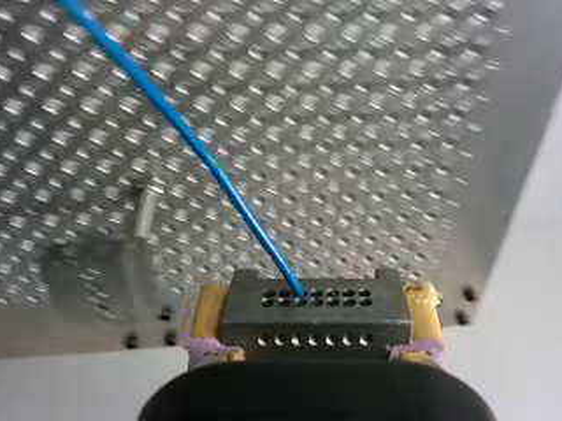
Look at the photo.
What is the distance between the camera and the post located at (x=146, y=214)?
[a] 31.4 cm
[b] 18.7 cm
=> [a] 31.4 cm
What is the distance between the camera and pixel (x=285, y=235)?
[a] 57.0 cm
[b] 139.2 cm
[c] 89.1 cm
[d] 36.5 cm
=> [d] 36.5 cm
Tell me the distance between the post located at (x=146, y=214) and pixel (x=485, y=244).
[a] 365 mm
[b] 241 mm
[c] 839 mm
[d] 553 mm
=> [b] 241 mm
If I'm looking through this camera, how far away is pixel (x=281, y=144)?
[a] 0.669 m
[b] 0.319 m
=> [b] 0.319 m
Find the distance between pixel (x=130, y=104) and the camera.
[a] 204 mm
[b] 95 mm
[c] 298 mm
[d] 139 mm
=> [c] 298 mm
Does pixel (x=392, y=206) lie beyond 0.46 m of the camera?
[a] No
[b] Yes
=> [a] No
